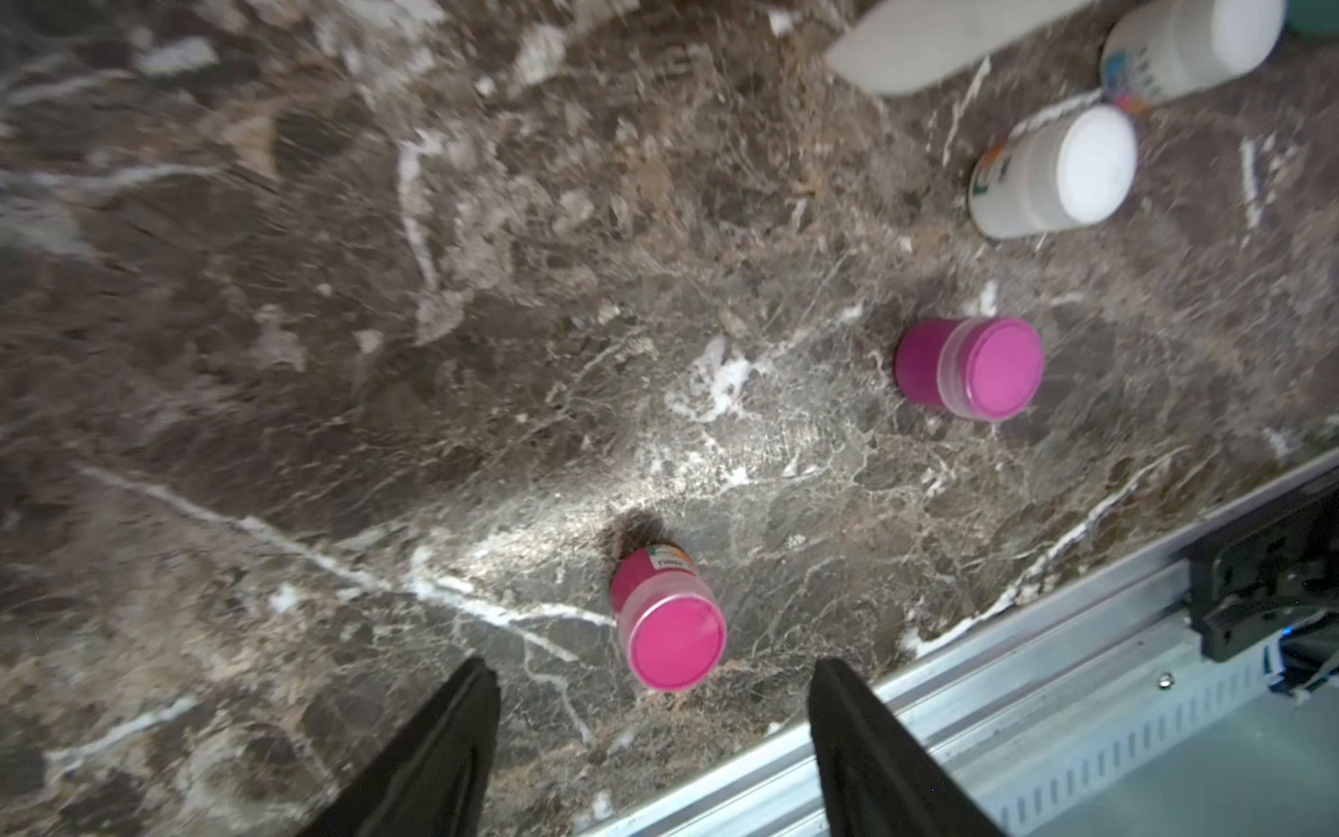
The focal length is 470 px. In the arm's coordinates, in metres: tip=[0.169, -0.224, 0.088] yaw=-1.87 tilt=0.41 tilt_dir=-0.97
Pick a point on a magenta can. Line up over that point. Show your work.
Magenta can: pixel (671, 623)
Going straight down, the gripper lands at: (598, 533)
Gap right in the image ≈ 0.018 m
Gap up in the image ≈ -0.017 m
Image right, in the arm's axes = (cos(yaw), sin(yaw)) = (cos(-1.87), sin(-1.87)) = (-0.295, -0.956)
Image up, in the arm's axes = (-sin(yaw), cos(yaw)) = (0.956, -0.295)
Move = gap right · image right + gap up · image up = 0.018 · (-0.295, -0.956) + (-0.017) · (0.956, -0.295) = (-0.022, -0.012) m
Target = tip + move = (0.169, -0.224) + (-0.022, -0.012) = (0.147, -0.236) m
Distance to move = √((-0.022)² + (-0.012)²) = 0.025 m
Lined up already (within 0.02 m)? 0.025 ≥ 0.02, so no
